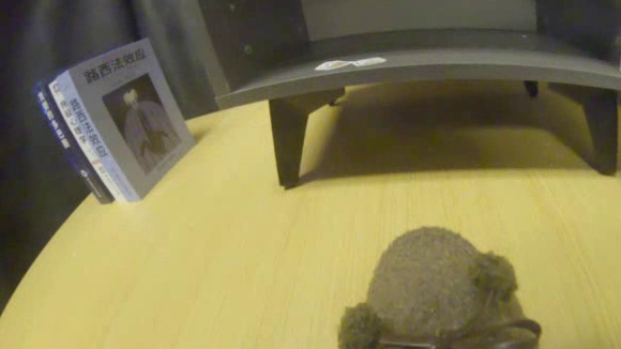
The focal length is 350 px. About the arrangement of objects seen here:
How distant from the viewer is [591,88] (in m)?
0.24

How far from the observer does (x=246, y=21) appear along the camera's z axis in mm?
333

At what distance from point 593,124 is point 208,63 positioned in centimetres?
35.5

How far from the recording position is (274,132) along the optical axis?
1.160 feet

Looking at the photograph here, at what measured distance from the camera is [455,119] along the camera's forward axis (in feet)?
1.40

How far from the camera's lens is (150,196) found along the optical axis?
478mm

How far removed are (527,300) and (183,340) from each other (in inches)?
10.16

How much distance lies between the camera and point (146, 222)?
415 millimetres

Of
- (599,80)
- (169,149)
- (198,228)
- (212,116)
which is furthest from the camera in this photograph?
(212,116)

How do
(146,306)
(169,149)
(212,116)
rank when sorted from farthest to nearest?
(212,116), (169,149), (146,306)

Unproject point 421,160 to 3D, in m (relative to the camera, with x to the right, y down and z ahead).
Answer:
(0.113, -0.020, 0.357)

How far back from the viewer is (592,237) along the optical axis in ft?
0.69

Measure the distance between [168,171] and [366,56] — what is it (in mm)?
365

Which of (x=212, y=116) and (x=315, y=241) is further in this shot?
(x=212, y=116)

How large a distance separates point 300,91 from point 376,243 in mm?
157

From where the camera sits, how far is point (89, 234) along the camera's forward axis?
450 mm

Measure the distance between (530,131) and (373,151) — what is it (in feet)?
0.64

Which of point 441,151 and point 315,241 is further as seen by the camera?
point 441,151

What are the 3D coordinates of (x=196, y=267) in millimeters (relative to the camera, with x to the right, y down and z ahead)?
(-109, 91, 306)

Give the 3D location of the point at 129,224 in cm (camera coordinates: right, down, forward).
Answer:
(-24.7, 5.7, 42.8)

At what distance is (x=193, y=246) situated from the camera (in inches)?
13.19

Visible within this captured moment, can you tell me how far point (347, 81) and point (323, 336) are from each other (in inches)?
8.62
